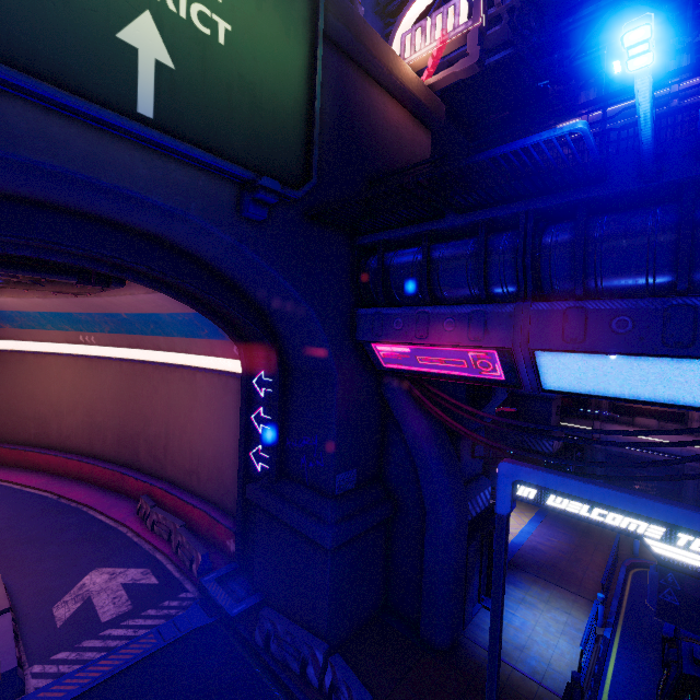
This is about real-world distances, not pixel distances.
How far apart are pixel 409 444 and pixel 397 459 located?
1054mm

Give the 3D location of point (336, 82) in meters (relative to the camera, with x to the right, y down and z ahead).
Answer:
(-0.39, -7.60, 9.95)

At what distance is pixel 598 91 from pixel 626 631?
33566mm

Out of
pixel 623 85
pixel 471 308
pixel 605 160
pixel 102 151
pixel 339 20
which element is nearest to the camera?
pixel 102 151

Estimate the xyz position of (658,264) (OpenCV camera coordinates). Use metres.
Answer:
(5.53, -1.54, 6.27)

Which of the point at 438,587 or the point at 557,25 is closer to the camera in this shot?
the point at 438,587

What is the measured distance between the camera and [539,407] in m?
22.5

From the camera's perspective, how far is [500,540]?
6.58m

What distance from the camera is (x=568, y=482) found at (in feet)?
19.0

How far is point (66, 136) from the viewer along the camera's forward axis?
572cm

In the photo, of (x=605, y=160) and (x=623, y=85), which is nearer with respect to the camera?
(x=605, y=160)

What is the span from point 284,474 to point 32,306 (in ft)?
62.9

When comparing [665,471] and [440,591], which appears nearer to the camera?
[440,591]

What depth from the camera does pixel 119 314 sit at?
1819 centimetres

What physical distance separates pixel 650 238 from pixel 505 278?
256 centimetres

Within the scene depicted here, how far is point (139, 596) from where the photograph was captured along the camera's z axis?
12617 mm

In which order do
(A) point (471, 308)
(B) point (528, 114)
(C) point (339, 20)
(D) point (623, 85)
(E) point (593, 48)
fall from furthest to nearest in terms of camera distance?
(D) point (623, 85)
(B) point (528, 114)
(E) point (593, 48)
(C) point (339, 20)
(A) point (471, 308)

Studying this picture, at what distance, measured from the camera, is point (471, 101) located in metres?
19.6

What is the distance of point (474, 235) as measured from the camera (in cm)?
956

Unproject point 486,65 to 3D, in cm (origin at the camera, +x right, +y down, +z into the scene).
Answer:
(581, -1216, 1494)

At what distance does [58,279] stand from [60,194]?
13.8ft

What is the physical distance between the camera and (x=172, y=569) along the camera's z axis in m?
14.1

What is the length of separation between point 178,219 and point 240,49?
3622mm
